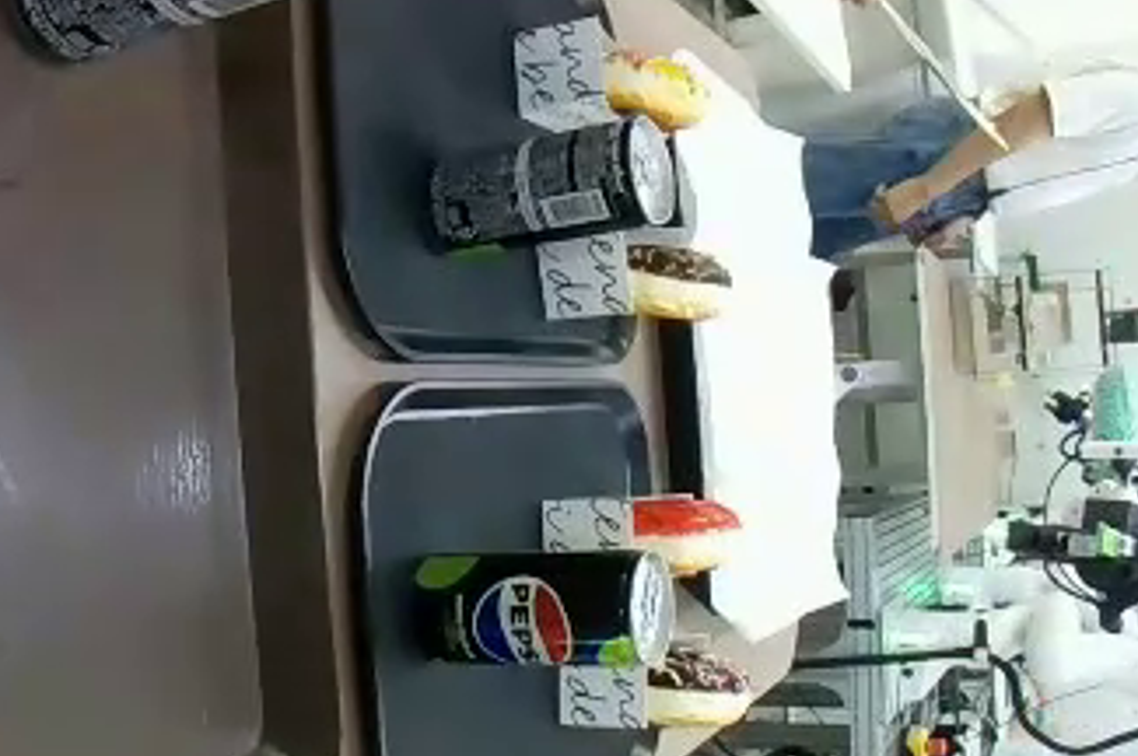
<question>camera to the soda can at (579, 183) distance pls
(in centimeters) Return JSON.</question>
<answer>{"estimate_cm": 55.6}</answer>
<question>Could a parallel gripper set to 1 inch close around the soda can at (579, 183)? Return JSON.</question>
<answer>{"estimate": false}</answer>
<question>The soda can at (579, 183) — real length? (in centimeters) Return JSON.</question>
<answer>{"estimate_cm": 11.4}</answer>
